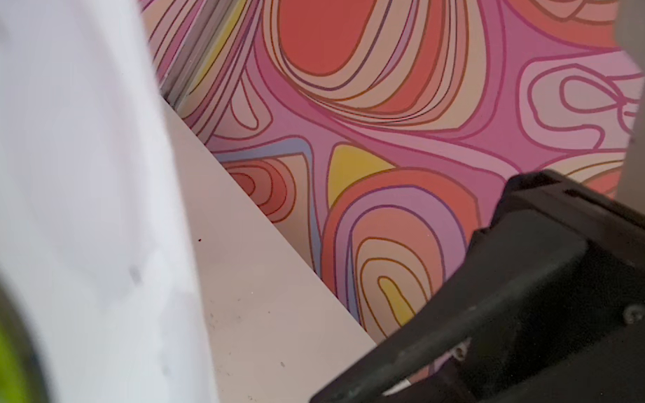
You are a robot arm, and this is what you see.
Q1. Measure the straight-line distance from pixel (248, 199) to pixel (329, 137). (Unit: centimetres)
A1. approx 15.6cm

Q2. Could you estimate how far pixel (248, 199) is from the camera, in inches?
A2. Its depth is about 29.9in.

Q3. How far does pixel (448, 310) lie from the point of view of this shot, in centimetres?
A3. 12.7cm from the camera.

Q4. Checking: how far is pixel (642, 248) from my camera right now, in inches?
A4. Somewhere near 5.4in.

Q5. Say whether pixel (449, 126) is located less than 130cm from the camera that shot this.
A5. Yes

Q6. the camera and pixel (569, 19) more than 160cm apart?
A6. No

